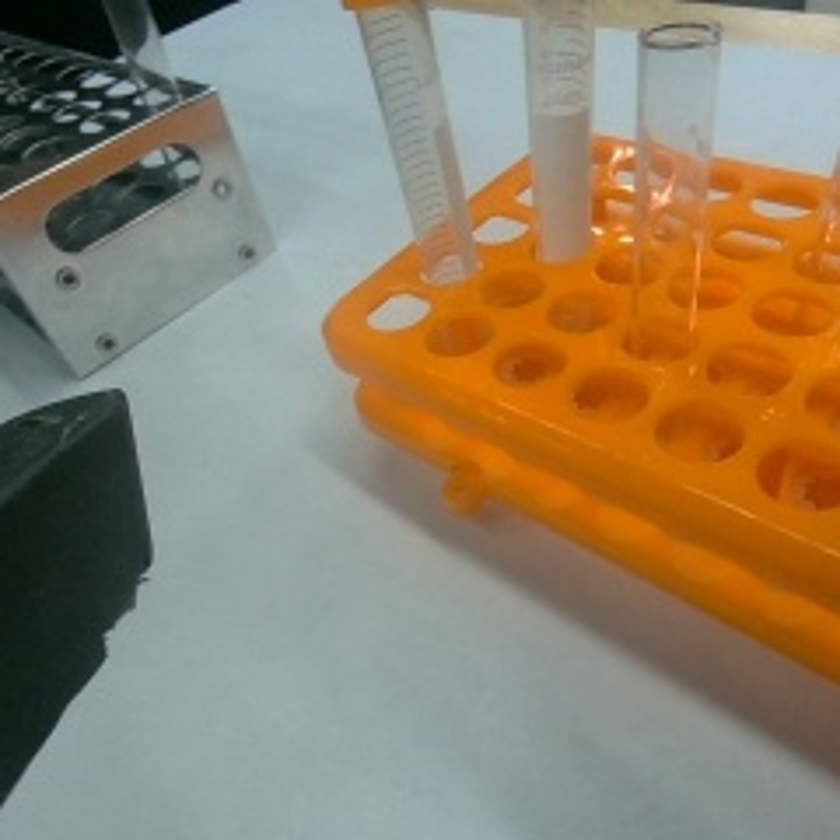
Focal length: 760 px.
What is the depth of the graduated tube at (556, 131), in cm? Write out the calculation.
True size: about 1.4 cm
Edge pixels: (530, 131), (589, 131)
Apparent size = 589 - 530 = 59 px
Depth = focal length * true size / apparent size = 760 * 1.4 / 59 = 18.0 cm
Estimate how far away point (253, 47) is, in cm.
54.4
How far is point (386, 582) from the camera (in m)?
0.21
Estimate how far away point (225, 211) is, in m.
0.31
